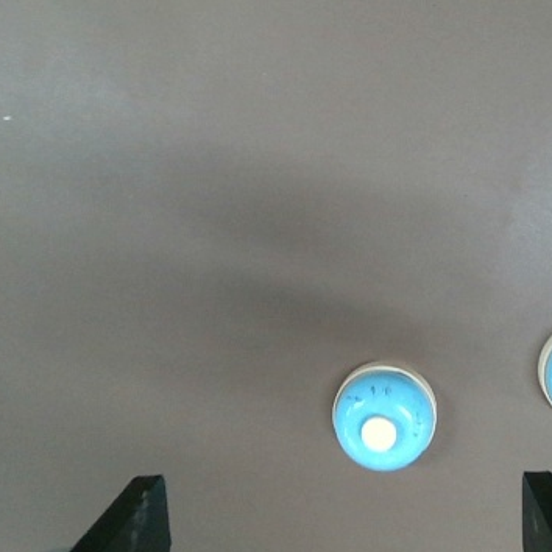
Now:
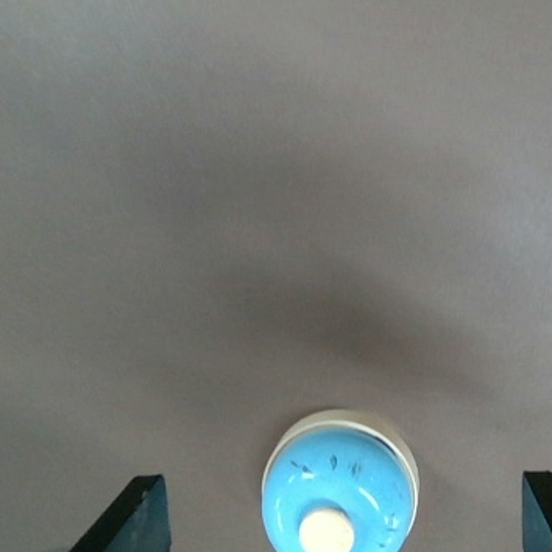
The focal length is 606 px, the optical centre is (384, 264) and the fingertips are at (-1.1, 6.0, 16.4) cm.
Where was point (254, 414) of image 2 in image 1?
[318, 378]
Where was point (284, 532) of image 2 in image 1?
[351, 440]
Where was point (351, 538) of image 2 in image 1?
[394, 433]
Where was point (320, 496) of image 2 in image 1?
[369, 412]
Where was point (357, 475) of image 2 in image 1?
[389, 394]
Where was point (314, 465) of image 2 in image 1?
[361, 394]
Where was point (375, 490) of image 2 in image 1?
[402, 401]
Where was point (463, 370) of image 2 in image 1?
[444, 317]
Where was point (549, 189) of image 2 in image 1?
[468, 187]
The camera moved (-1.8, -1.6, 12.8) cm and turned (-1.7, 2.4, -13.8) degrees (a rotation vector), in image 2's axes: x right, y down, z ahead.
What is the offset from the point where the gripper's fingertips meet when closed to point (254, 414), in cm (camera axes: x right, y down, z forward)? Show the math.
Match in image 1: (318, 378)
Lens distortion: small
Without the rotation = (318, 378) rotated by (1.7, -2.4, 13.8) degrees = (270, 338)
Disparity in y = 338 - 414 = -76 px
Pixels from centre = 338 - 264 = 74 px
Depth = (focal length * move down - pixels from centre * move ahead) / disparity = (606 * (-1.6) - 74 * 12.8) / (-76) = (-969.6 - 947.2) / (-76) = -1916.8 / (-76) = 25.2 cm
Right of the camera = (x - centre x) * depth / focal length = (254 - 384) * 25.2 / 606 = -5.4 cm
Down from the camera = (y - centre y) * depth / focal length = (414 - 264) * 25.2 / 606 = 6.2 cm
From the fingertips = (right, down, depth) - fingertips = (-5.4, 6.2, 25.2) - (-1.1, 6.0, 16.4) = (-4.3, 0.2, 8.8) cm
Between the fingers? no
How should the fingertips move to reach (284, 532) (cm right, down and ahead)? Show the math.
Match in image 1: (351, 440)
Lens distortion: small
Without the rotation = (351, 440) rotated by (1.7, -2.4, 13.8) degrees = (287, 406)
Disparity in y = 406 - 532 = -126 px
Pixels from centre = 406 - 264 = 142 px
Depth = (focal length * move down - pixels from centre * move ahead) / disparity = (606 * (-1.6) - 142 * 12.8) / (-126) = (-969.6 - 1817.6) / (-126) = -2787.2 / (-126) = 22.1 cm
Right of the camera = (x - centre x) * depth / focal length = (284 - 384) * 22.1 / 606 = -3.6 cm
Down from the camera = (y - centre y) * depth / focal length = (532 - 264) * 22.1 / 606 = 9.8 cm
From the fingertips = (right, down, depth) - fingertips = (-3.6, 9.8, 22.1) - (-1.1, 6.0, 16.4) = (-2.5, 3.8, 5.7) cm
Between the fingers? no
